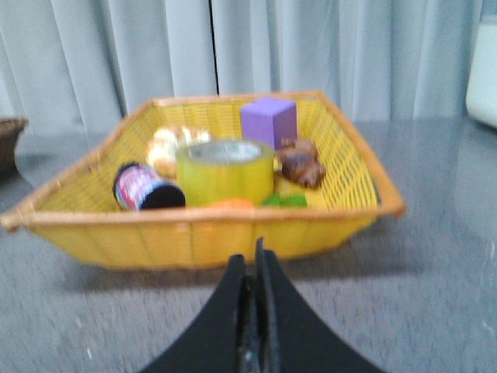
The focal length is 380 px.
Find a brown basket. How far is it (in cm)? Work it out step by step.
Pixel: (12, 126)
Endpoints: (14, 117), (14, 164)
Size in the image = 164 − 117 = 47 px
Physical size ≈ 7.4 cm
Distance = focal length × physical size ÷ size in the image = 380 × 7.4 ÷ 47 = 59.8 cm
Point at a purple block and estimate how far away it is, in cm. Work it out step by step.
Pixel: (268, 118)
Endpoints: (241, 123), (296, 123)
Size in the image = 296 − 241 = 55 px
Physical size ≈ 7.9 cm
Distance = focal length × physical size ÷ size in the image = 380 × 7.9 ÷ 55 = 54.6 cm
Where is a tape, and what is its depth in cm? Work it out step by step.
Pixel: (218, 170)
Endpoints: (177, 174), (272, 170)
Size in the image = √((272 − 177)² + (174 − 170)²) = 95 px
Physical size ≈ 10.2 cm
Distance = focal length × physical size ÷ size in the image = 380 × 10.2 ÷ 95 = 40.8 cm
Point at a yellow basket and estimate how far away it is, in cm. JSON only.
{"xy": [128, 242], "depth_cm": 28.5}
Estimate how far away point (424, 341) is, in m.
0.233
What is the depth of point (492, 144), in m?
0.572
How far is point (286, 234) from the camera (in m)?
0.284
